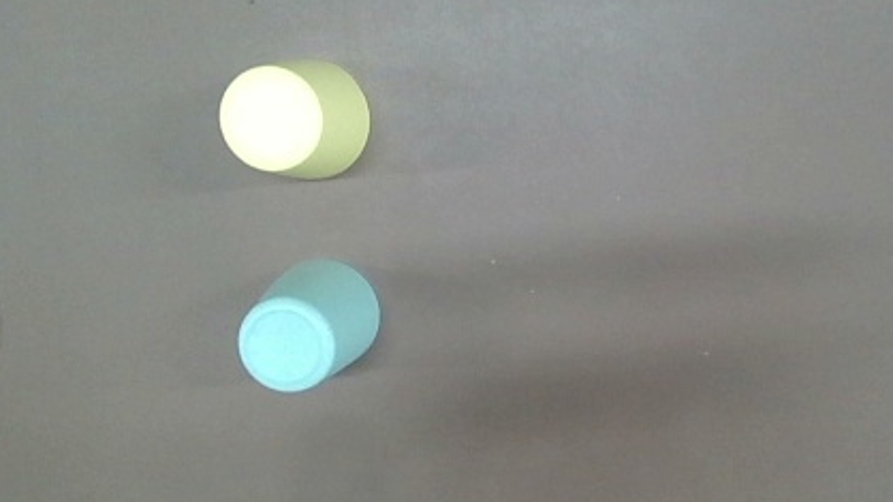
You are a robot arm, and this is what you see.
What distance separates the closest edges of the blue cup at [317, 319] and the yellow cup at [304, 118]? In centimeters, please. 5.8
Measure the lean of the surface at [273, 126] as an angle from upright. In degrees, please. 88
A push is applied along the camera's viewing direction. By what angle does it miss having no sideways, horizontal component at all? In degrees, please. 11
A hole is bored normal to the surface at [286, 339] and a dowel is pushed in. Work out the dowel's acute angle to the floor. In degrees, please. 83
